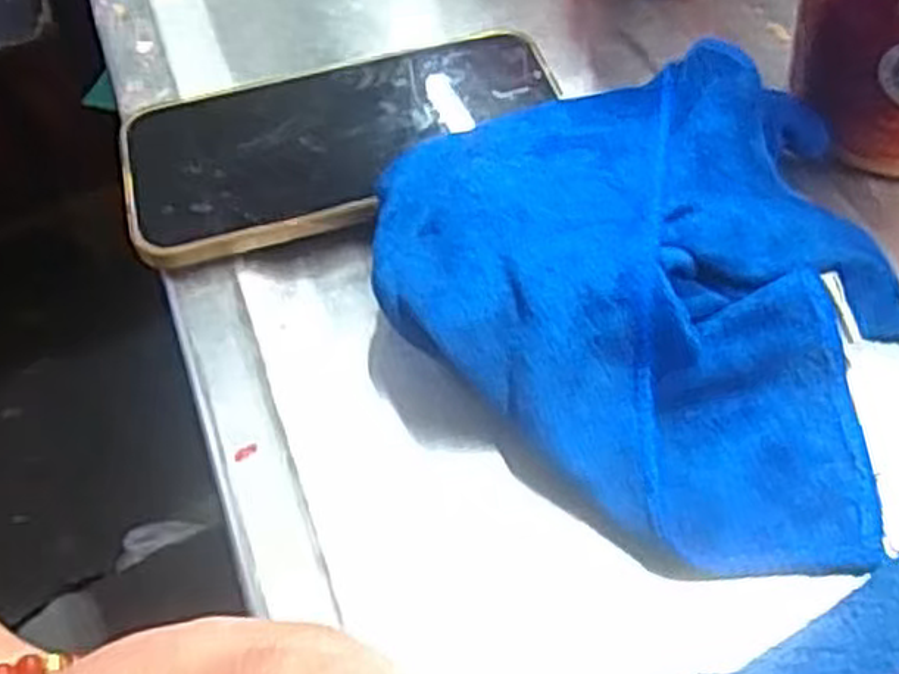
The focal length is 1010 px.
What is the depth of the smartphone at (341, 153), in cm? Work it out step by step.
Edge pixels: (123, 200), (557, 97)
True size across the line of sight ≈ 16.4 cm
Size in pixels = √((557 - 123)² + (200 - 97)²) = 446 px
Depth = focal length × true size / size in pixels = 1010 × 16.4 / 446 = 37.1 cm
